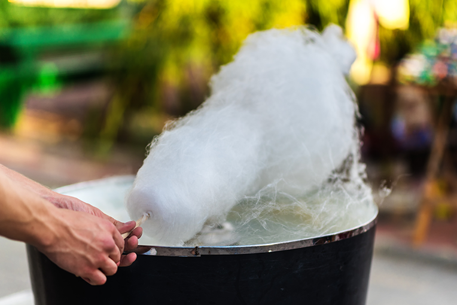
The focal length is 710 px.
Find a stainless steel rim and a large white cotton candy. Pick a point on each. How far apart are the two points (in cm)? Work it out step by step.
Stainless steel rim: at (227, 249), depth ≈ 106.4 cm
Large white cotton candy: at (252, 133), depth ≈ 122.0 cm
Offset in the image plane ≈ 18.2 cm
Depth offset = 122.0 − 106.4 = 15.6 cm
Total distance = √(offset in the image plane² + depth offset²) = √(18.2² + 15.6²) = 24.0 cm
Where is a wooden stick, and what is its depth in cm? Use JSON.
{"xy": [137, 225], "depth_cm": 106.8}
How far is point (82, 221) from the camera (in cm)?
99.3
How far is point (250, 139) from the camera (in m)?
1.207
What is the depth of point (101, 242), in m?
0.987
